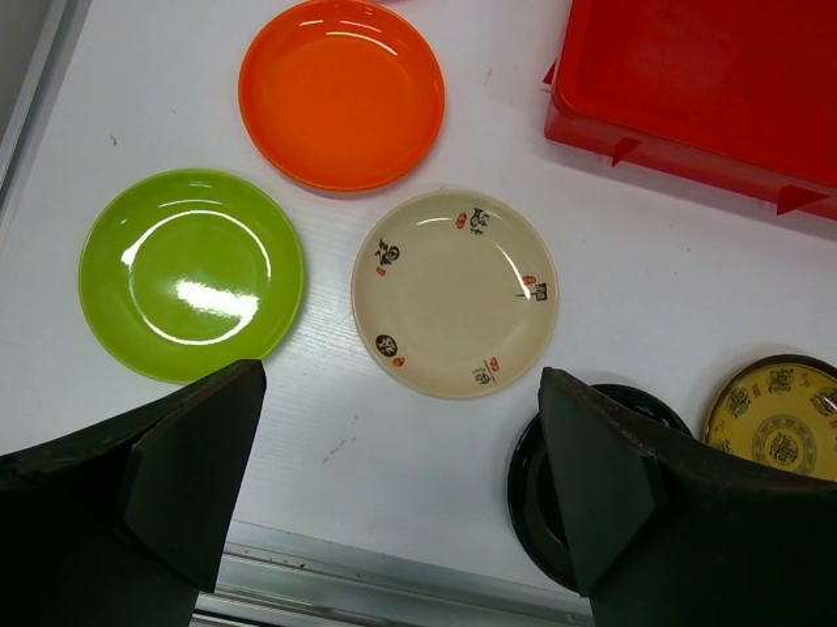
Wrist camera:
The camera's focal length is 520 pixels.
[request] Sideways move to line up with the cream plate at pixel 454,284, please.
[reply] 3.1 centimetres right
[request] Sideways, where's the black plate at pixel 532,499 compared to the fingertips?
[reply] 8.7 centimetres right
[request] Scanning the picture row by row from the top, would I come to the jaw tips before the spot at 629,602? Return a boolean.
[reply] true
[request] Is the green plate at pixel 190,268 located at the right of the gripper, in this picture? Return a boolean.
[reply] false
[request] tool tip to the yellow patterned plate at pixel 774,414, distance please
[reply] roughly 38.4 centimetres
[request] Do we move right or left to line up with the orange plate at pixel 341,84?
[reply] left
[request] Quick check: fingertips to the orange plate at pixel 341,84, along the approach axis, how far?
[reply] roughly 29.7 centimetres
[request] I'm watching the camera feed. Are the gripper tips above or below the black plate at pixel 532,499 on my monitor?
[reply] above
